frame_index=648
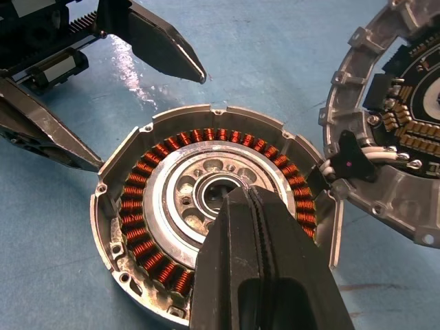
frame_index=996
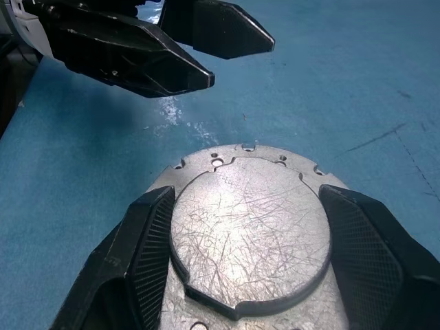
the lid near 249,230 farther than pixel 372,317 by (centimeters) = 2
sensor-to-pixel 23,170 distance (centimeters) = 16
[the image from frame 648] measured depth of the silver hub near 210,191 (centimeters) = 12
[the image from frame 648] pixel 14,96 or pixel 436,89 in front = pixel 436,89
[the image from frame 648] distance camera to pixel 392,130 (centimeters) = 10
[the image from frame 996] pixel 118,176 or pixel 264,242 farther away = pixel 118,176
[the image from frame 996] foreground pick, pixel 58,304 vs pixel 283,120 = pixel 58,304
